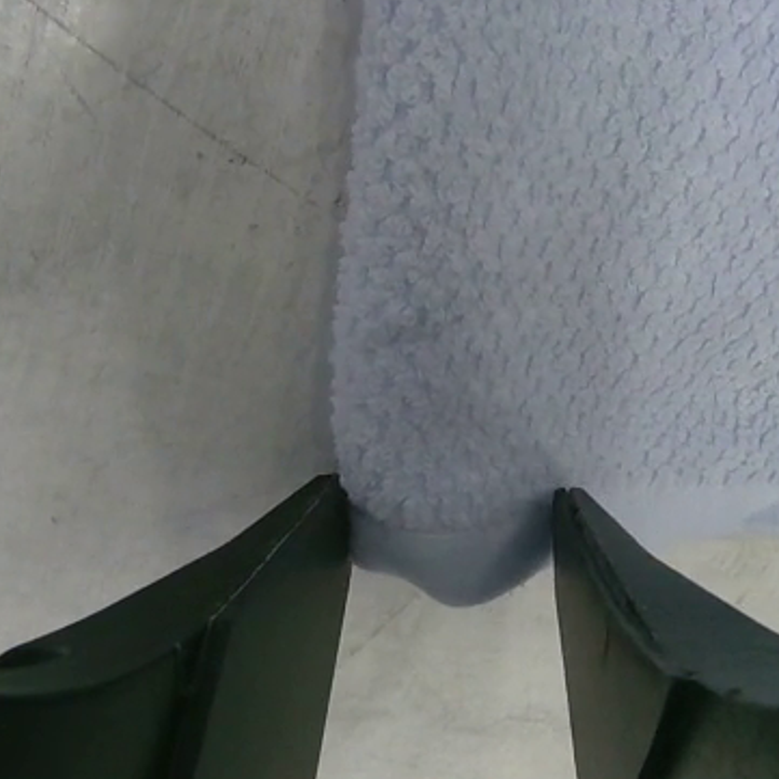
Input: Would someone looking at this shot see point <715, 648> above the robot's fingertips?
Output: No.
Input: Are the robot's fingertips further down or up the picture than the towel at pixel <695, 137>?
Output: The robot's fingertips are further down in the picture.
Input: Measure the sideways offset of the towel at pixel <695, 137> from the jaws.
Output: Probably 3.8 centimetres to the right.
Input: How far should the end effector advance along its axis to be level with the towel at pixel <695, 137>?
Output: Approx. 3.4 centimetres.
